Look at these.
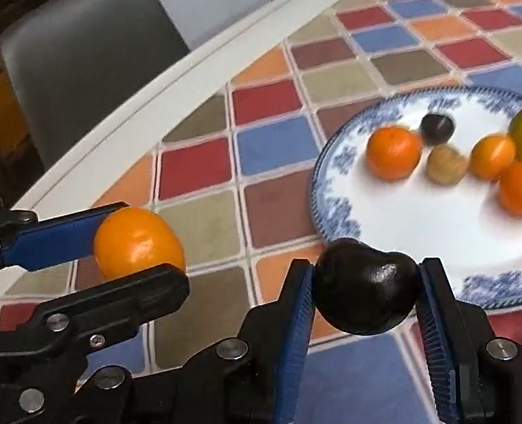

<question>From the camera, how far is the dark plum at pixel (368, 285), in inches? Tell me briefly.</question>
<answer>4.1 inches.</answer>
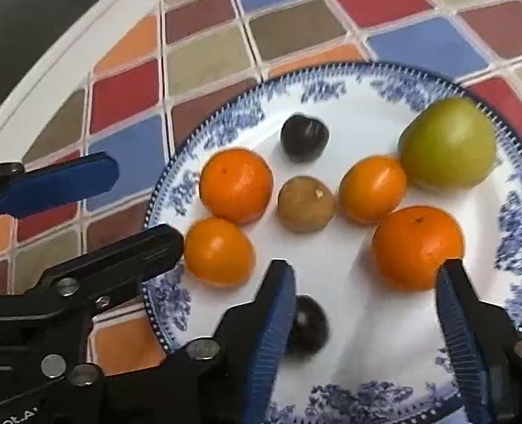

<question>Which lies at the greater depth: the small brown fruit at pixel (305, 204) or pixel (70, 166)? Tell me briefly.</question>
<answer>The small brown fruit at pixel (305, 204), by depth.</answer>
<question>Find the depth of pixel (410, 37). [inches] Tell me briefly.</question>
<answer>Roughly 10.6 inches.</answer>
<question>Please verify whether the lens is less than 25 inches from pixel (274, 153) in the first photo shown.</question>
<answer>Yes</answer>
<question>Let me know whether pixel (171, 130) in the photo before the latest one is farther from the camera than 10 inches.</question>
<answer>Yes</answer>
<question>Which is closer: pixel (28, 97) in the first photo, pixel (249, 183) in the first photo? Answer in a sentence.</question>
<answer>That would be pixel (249, 183) in the first photo.</answer>
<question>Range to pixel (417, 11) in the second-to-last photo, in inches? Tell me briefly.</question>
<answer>Around 19.0 inches.</answer>
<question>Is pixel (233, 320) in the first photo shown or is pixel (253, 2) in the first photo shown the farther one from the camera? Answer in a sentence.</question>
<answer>I think pixel (253, 2) in the first photo shown.</answer>
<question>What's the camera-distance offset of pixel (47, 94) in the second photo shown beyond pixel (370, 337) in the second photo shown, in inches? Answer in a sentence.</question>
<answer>Pixel (47, 94) in the second photo shown is farther by 7.6 inches.</answer>
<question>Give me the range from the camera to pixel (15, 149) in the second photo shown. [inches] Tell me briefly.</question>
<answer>Approximately 13.6 inches.</answer>
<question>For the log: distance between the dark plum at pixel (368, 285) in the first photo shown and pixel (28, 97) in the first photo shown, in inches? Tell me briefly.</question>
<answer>Just about 32.8 inches.</answer>
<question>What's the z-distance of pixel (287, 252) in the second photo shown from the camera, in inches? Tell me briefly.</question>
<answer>8.5 inches, roughly.</answer>
